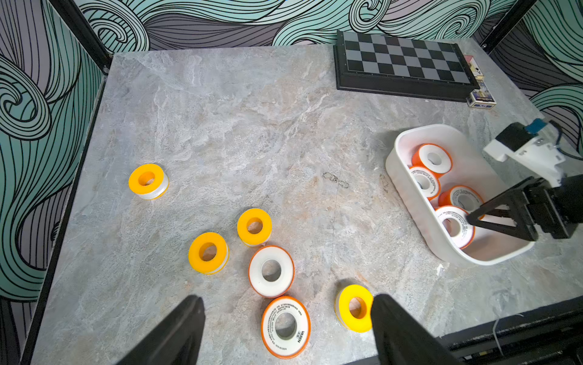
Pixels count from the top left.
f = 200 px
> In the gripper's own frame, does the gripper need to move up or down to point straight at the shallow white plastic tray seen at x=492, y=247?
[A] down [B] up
A
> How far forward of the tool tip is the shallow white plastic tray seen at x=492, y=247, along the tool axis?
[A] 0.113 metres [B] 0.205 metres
B
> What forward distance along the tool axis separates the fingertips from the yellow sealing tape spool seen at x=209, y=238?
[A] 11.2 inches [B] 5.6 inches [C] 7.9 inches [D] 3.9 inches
C
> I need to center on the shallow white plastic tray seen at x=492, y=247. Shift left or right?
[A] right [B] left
A
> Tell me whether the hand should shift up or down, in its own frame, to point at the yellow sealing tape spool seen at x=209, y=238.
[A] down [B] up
A
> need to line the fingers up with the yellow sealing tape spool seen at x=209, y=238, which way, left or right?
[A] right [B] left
B
